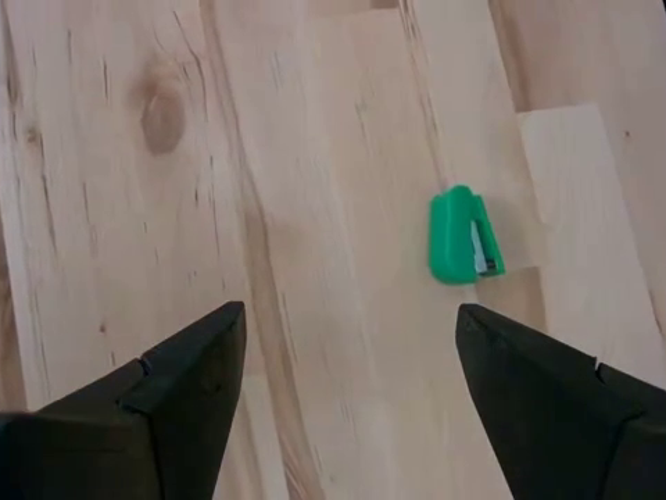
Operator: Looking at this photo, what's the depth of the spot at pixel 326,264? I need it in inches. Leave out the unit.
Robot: 7.4
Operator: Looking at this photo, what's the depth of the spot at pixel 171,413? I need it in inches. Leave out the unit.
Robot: 2.5
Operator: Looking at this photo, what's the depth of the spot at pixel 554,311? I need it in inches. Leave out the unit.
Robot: 8.1
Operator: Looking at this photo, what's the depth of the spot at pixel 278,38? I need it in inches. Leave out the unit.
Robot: 7.7
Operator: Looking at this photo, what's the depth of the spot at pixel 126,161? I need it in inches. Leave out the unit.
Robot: 7.0
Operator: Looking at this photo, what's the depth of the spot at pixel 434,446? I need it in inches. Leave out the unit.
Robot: 7.4
